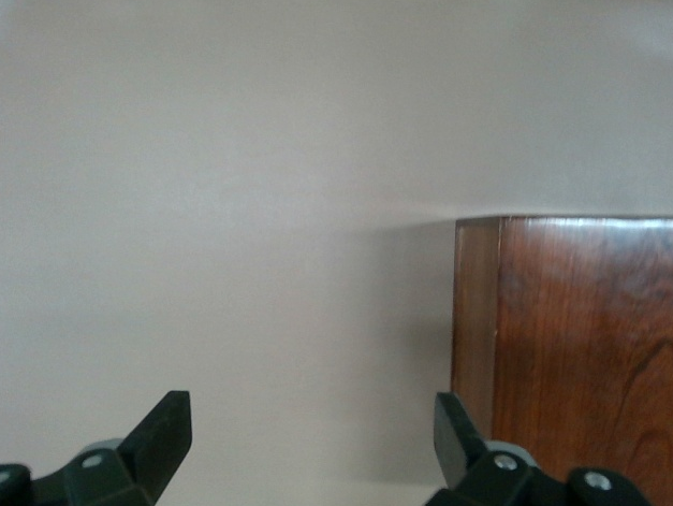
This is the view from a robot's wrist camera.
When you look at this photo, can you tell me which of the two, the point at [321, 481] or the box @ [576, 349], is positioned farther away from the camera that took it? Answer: The point at [321, 481].
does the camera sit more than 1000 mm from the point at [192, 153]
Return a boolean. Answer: False
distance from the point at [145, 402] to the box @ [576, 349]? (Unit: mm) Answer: About 616 mm.
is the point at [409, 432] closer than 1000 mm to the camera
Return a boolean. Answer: True
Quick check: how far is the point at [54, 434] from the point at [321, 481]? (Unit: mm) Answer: About 445 mm.
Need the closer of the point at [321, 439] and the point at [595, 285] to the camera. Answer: The point at [595, 285].
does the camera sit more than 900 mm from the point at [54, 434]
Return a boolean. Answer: False
